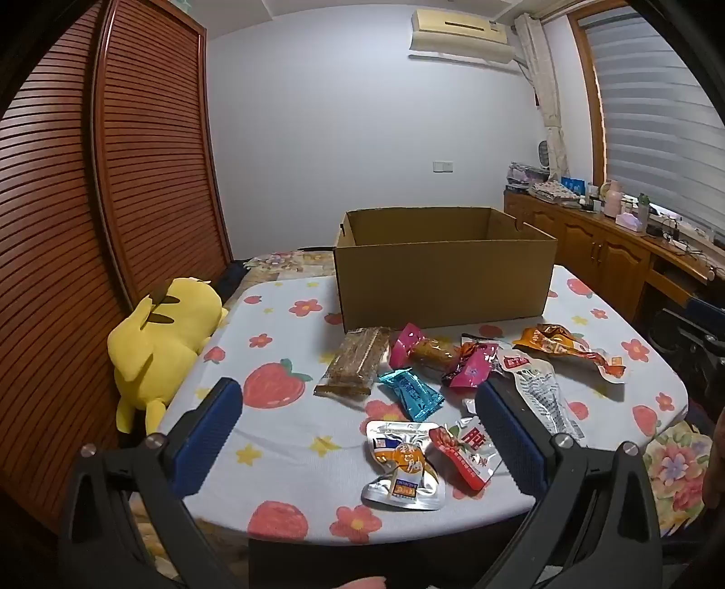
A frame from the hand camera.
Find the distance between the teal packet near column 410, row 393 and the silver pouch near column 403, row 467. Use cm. Straight line: 8.3 centimetres.
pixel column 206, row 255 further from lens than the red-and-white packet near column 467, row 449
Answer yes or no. Yes
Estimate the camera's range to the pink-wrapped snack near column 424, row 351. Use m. Maybe 0.284 metres.
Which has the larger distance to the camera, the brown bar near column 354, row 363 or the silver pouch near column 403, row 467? The brown bar lies farther out.
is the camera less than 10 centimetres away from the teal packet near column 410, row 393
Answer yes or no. No
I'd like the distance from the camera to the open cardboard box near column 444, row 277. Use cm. Depth: 33.1 centimetres.
